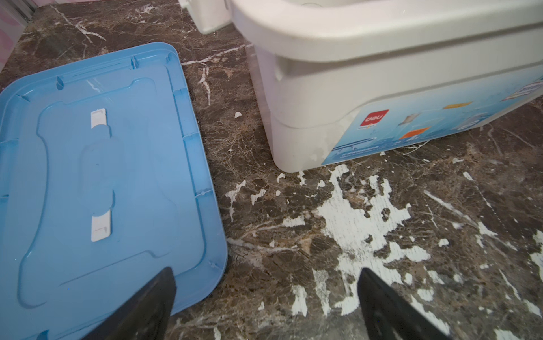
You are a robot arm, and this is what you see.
- Horizontally, is the flat blue lid at (88, 176) to the left or right of the gripper in the frame?
= left
- hey, in this photo is the flat blue lid at (88, 176) on the left or right side of the box at (323, 88)?
= left
- Moving the box at (323, 88) toward the flat blue lid at (88, 176): up or down, as seen in the picture?
= down
- Is the box at (323, 88) farther from the camera or closer to it than the flat blue lid at (88, 176)?
= closer
